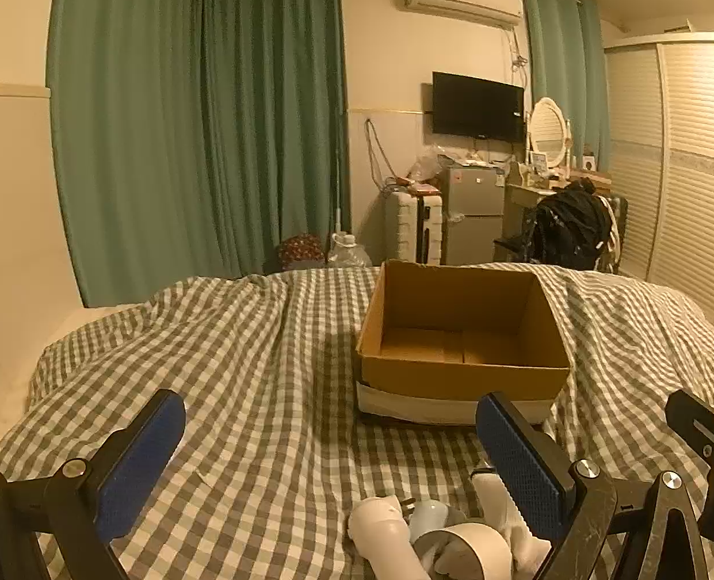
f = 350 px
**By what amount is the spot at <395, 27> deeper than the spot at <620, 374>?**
Around 63.0 inches.

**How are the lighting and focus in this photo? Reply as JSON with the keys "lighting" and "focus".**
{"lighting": "warm, yellowish indoor light", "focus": "mostly clear, with soft detail in the background"}

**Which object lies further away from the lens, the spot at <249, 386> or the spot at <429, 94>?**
The spot at <429, 94>.

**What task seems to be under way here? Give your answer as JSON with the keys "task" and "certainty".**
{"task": "probably picking up the mostly white objects on the bed and putting them in the open cardboard box, or having just taken them out", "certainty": "medium"}

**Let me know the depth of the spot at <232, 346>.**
Around 14.9 inches.

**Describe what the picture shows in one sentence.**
Gripper jaws with blue pads reach over a bed with a checked cover, where an open cardboard box sits behind a few mostly white objects, with green curtains, a wall-mounted TV, a small fridge and a suitcase in the room beyond.

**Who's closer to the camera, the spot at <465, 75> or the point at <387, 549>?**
The point at <387, 549>.

